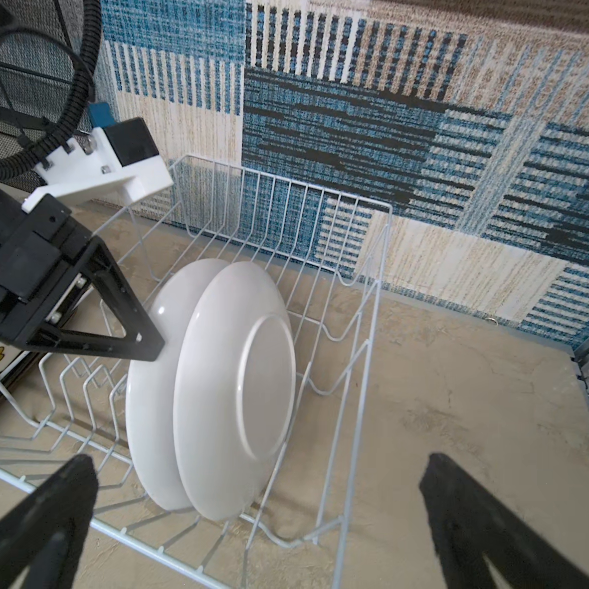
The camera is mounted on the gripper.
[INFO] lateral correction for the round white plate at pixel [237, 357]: left
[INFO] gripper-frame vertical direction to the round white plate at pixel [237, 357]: down
